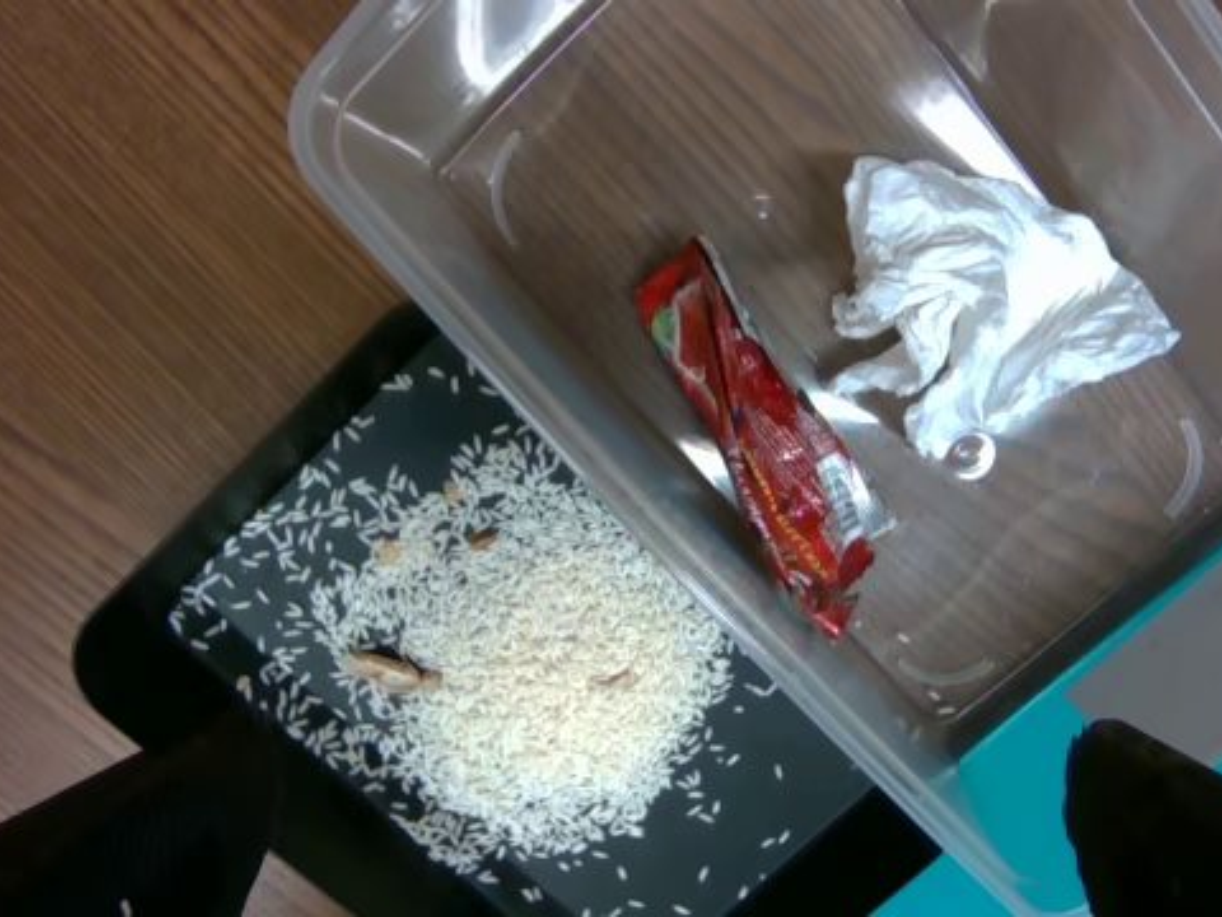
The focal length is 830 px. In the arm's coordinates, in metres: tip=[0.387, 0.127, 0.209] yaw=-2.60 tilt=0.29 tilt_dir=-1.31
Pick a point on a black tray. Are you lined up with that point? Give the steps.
Black tray: at (156, 671)
Spot straight below the gripper: (637, 503)
Gap right in the image: about -0.172 m
Gap up in the image: about -0.081 m
Image right, in the arm's axes = (cos(yaw), sin(yaw)) = (cos(-2.60), sin(-2.60)) = (-0.857, -0.516)
Image up, in the arm's axes = (-sin(yaw), cos(yaw)) = (0.516, -0.857)
Move = gap right * image right + gap up * image up = -0.172 * (-0.857, -0.516) + (-0.081) * (0.516, -0.857) = (0.106, 0.158) m
Target = tip + move = (0.387, 0.127) + (0.106, 0.158) = (0.493, 0.285) m
Length of the move = sqrt(0.106^2 + 0.158^2) = 0.190 m
Lined up (within 0.02 m)? 0.190 >= 0.02, so no
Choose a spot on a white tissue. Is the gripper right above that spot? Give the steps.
White tissue: at (1006, 294)
Spot straight below the gripper: (637, 503)
Gap right in the image: about 0.112 m
Gap up in the image: about 0.055 m
Image right, in the arm's axes = (cos(yaw), sin(yaw)) = (cos(-2.60), sin(-2.60)) = (-0.857, -0.516)
Image up, in the arm's axes = (-sin(yaw), cos(yaw)) = (0.516, -0.857)
Move = gap right * image right + gap up * image up = 0.112 * (-0.857, -0.516) + 0.055 * (0.516, -0.857) = (-0.068, -0.105) m
Target = tip + move = (0.387, 0.127) + (-0.068, -0.105) = (0.319, 0.022) m
Length of the move = sqrt((-0.068)^2 + (-0.105)^2) = 0.125 m
Lined up (within 0.02 m)? 0.125 >= 0.02, so no
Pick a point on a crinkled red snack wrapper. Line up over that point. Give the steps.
Crinkled red snack wrapper: at (808, 505)
Spot straight below the gripper: (637, 503)
Gap right in the image: about 0.062 m
Gap up in the image: about -0.017 m
Image right, in the arm's axes = (cos(yaw), sin(yaw)) = (cos(-2.60), sin(-2.60)) = (-0.857, -0.516)
Image up, in the arm's axes = (-sin(yaw), cos(yaw)) = (0.516, -0.857)
Move = gap right * image right + gap up * image up = 0.062 * (-0.857, -0.516) + (-0.017) * (0.516, -0.857) = (-0.062, -0.017) m
Target = tip + move = (0.387, 0.127) + (-0.062, -0.017) = (0.325, 0.110) m
Length of the move = sqrt((-0.062)^2 + (-0.017)^2) = 0.064 m
Lined up before the move (within 0.02 m)? 0.064 >= 0.02, so no
